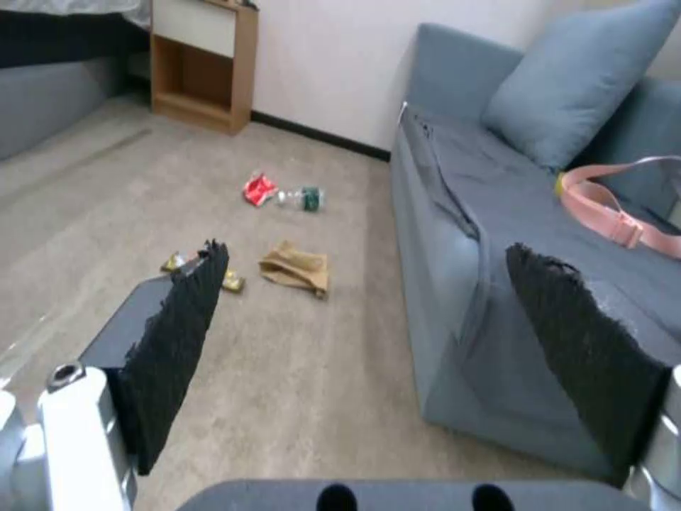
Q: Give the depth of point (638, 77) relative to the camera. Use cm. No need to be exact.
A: 105
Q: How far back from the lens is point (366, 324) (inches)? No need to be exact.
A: 35
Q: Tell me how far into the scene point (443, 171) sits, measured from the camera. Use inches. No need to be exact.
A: 33
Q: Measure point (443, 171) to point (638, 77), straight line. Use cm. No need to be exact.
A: 73
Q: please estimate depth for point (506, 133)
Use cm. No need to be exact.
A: 141
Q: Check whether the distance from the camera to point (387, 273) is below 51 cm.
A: Nope.
